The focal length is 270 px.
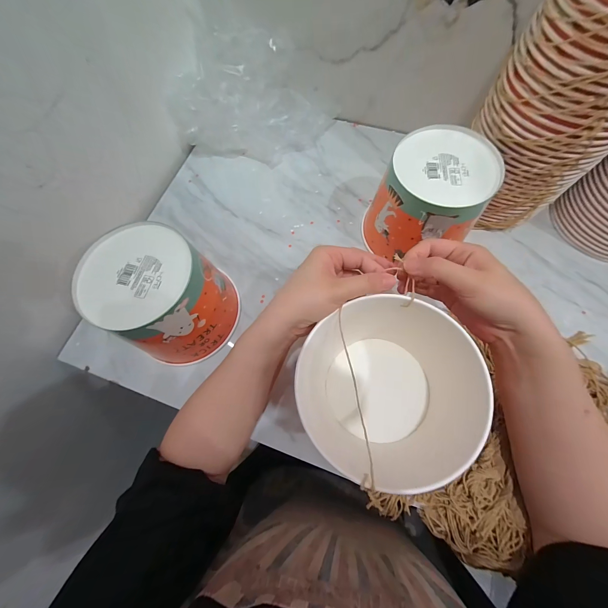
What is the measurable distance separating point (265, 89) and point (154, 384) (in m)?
0.513

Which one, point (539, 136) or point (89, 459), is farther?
point (89, 459)

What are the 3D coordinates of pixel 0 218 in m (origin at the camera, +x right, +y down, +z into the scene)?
(-0.344, -0.097, 0.305)

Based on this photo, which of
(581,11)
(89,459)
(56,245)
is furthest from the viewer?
(89,459)

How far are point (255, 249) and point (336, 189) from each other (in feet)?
0.613

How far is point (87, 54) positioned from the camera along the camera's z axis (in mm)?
341

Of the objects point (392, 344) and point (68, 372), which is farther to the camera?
point (68, 372)

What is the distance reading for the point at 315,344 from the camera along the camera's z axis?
0.919ft

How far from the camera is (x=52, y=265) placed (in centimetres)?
37.5

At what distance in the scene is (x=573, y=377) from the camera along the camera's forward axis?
230mm

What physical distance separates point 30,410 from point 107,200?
13.73 inches

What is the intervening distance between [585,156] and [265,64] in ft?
1.526

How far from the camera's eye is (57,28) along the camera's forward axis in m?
0.309

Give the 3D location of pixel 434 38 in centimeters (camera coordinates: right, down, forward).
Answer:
(19.5, -39.5, 40.0)

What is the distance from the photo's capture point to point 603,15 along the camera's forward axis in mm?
226

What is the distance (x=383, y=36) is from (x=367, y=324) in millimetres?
445

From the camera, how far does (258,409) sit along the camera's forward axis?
0.310m

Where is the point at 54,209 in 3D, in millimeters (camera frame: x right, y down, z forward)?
(-332, -127, 358)

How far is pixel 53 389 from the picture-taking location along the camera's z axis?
1.445ft

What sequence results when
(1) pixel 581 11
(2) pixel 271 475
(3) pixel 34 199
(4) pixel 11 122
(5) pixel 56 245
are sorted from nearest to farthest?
(1) pixel 581 11, (4) pixel 11 122, (3) pixel 34 199, (5) pixel 56 245, (2) pixel 271 475

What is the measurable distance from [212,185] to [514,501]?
630mm

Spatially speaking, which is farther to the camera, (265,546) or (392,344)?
(392,344)

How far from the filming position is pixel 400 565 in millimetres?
250
